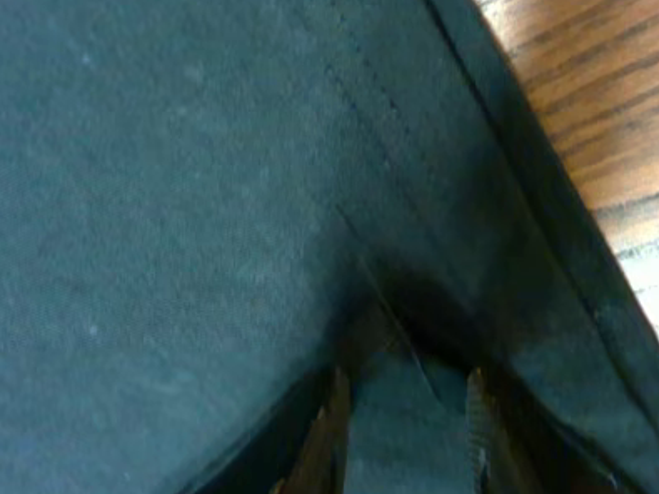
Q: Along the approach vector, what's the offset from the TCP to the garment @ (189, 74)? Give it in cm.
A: 2.4 centimeters
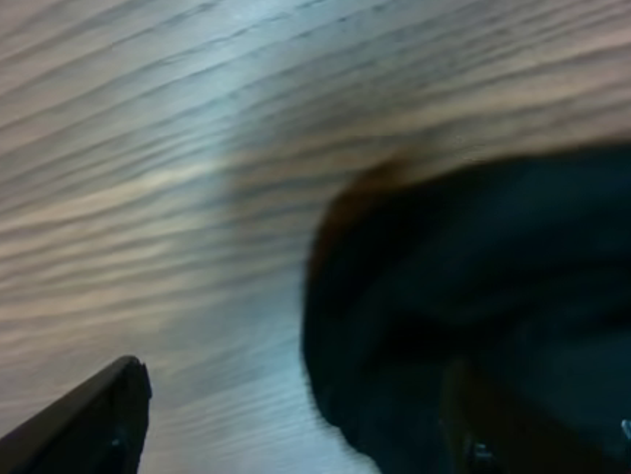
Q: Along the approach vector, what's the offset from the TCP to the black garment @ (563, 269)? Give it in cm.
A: 6.9 centimeters
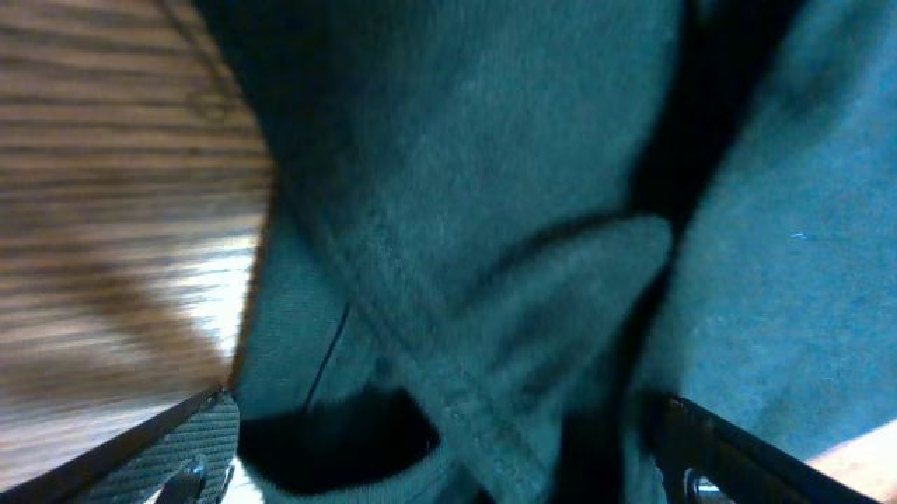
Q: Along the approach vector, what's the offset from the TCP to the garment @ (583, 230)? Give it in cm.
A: 2.1 centimeters
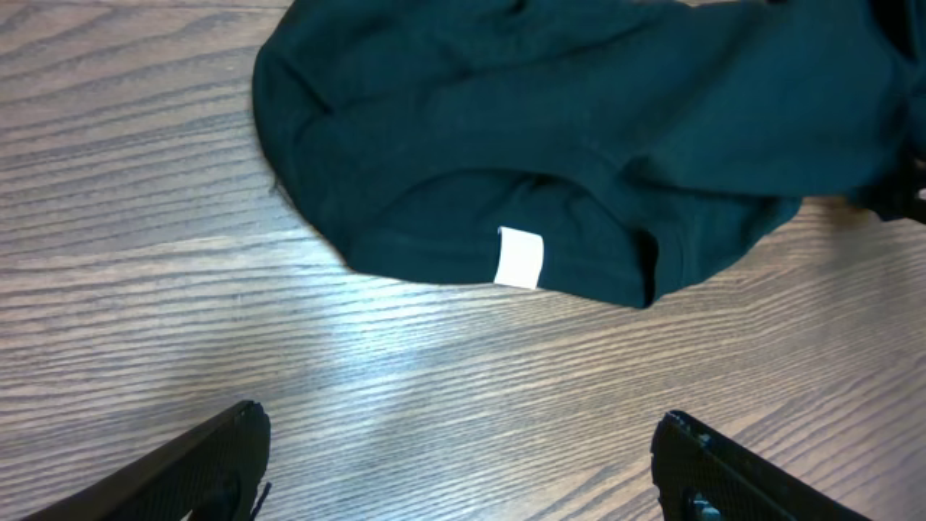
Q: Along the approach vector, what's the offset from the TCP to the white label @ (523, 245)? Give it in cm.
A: 18.0 centimeters
